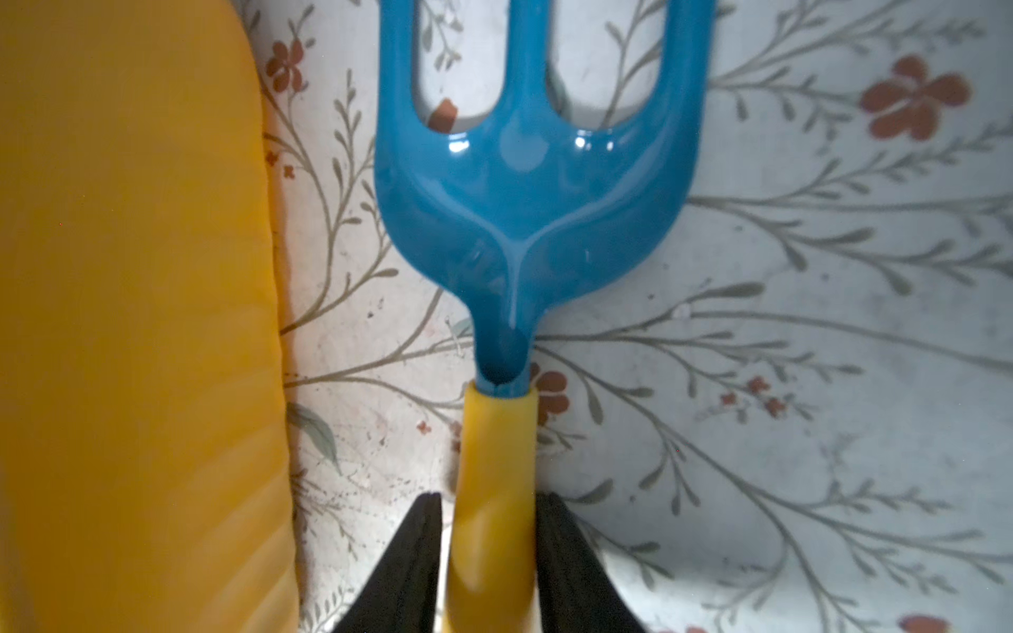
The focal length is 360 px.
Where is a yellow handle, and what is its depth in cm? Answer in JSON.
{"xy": [490, 570], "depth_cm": 8.1}
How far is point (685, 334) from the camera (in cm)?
8.3
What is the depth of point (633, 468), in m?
0.091
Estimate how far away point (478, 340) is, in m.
0.085
